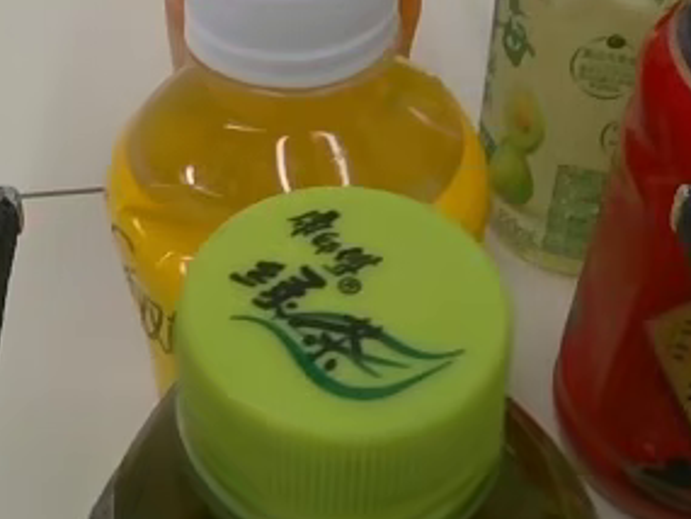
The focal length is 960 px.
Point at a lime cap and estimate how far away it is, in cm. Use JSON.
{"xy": [345, 318], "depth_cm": 7.8}
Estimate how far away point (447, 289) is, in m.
0.081
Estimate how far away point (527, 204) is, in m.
0.270
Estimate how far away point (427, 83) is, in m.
0.156
